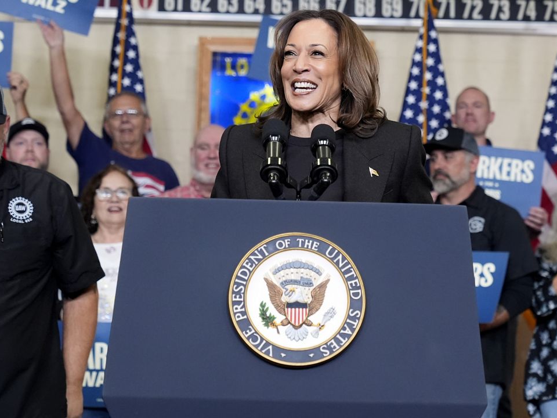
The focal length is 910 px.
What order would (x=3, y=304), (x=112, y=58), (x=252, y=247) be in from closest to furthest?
(x=252, y=247)
(x=3, y=304)
(x=112, y=58)

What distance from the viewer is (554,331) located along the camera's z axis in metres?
4.32

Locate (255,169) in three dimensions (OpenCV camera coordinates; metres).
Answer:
(-0.05, -0.09, 2.10)

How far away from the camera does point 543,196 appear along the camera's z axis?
6.15m

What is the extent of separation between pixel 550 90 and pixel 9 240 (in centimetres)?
482

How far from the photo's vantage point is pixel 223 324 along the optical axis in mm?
1533

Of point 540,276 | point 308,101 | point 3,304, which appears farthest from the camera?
point 540,276

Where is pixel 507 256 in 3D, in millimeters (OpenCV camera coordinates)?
(1043, 218, 4181)

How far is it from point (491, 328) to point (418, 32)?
326cm

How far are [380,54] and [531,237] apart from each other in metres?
2.28

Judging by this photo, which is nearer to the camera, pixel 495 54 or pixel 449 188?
pixel 449 188

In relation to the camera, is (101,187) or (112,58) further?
(112,58)

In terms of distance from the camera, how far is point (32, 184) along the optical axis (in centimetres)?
281

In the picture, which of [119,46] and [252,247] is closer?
[252,247]

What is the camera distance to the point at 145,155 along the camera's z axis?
5656 millimetres

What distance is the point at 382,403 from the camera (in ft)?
4.89

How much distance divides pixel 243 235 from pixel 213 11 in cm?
556

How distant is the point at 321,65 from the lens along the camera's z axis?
211cm

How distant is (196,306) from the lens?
155 centimetres

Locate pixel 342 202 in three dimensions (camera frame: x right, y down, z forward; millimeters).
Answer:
(112, -12, 1602)

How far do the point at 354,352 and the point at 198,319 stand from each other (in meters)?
0.27

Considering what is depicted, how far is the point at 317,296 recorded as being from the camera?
1536mm

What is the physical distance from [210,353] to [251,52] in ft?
18.2
